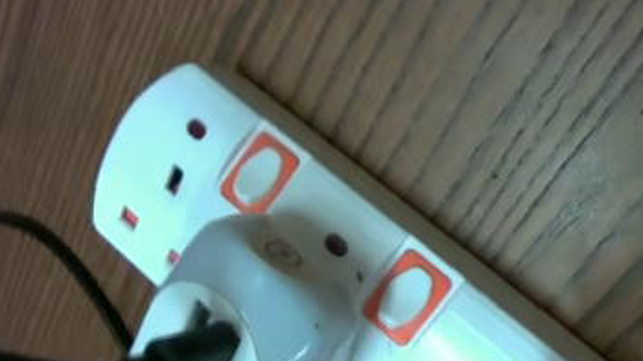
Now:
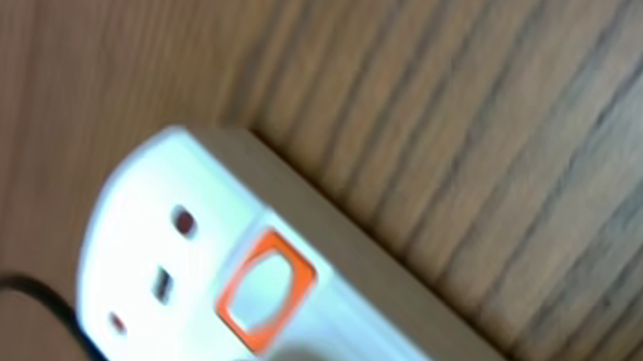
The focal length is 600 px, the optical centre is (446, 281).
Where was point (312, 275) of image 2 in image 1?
[296, 161]
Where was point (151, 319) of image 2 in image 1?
[162, 209]
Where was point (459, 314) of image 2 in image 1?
[397, 194]
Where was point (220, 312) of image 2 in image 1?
[225, 192]
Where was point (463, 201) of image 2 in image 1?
[399, 115]
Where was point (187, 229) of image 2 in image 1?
[200, 134]
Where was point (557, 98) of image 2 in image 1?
[461, 42]
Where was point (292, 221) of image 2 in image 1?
[280, 127]
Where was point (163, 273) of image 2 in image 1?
[175, 170]
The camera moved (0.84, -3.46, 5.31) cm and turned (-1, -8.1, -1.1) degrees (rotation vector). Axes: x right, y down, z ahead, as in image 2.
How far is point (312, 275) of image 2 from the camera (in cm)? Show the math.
Same point in image 1: (296, 161)
Lens distortion: small
Without the rotation = (296, 161) rotated by (1, 8.1, 1.1) degrees = (386, 151)
Parallax in y = 151 - 275 = -124 px
Pixels from centre = 151 - 281 = -130 px
Depth = (focal length * move down - pixels from centre * move ahead) / parallax = (600 * (-3.46) - (-130) * 5.31) / (-124) = (-2076 - (-690.3)) / (-124) = -1385.7 / (-124) = 11.2 cm
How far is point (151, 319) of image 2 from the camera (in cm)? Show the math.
Same point in image 1: (162, 209)
Lens distortion: small
Without the rotation = (162, 209) rotated by (1, 8.1, 1.1) degrees = (261, 198)
Parallax in y = 198 - 319 = -121 px
Pixels from centre = 198 - 281 = -83 px
Depth = (focal length * move down - pixels from centre * move ahead) / parallax = (600 * (-3.46) - (-83) * 5.31) / (-121) = (-2076 - (-440.73)) / (-121) = -1635.27 / (-121) = 13.5 cm
